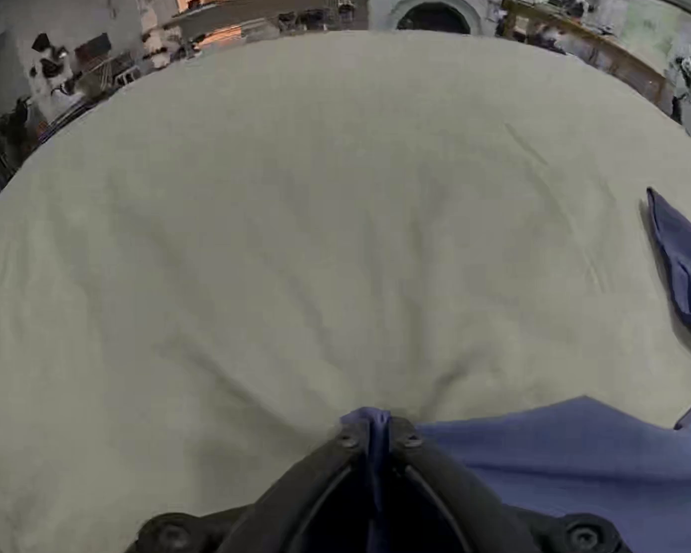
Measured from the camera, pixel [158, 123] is 0.262 metres away.
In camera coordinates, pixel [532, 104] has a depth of 0.256 metres.
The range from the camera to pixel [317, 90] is 0.263 metres.
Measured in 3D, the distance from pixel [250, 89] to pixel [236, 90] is 0.022 metres.
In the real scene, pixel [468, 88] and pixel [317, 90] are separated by 0.175 metres, point to point.
